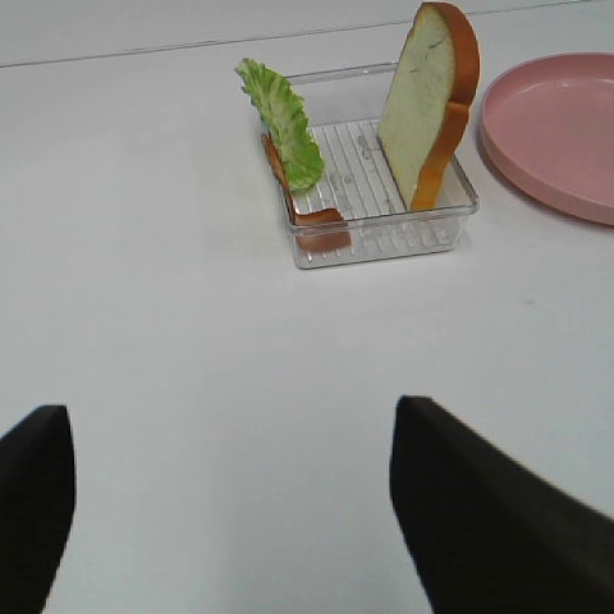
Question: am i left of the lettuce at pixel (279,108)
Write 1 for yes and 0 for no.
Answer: 1

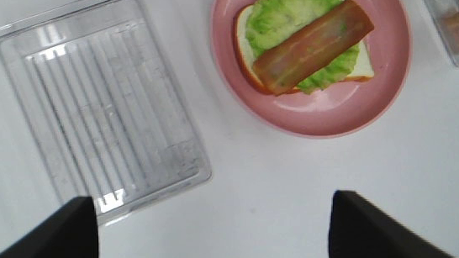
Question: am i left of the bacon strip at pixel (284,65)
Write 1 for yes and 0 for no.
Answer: 1

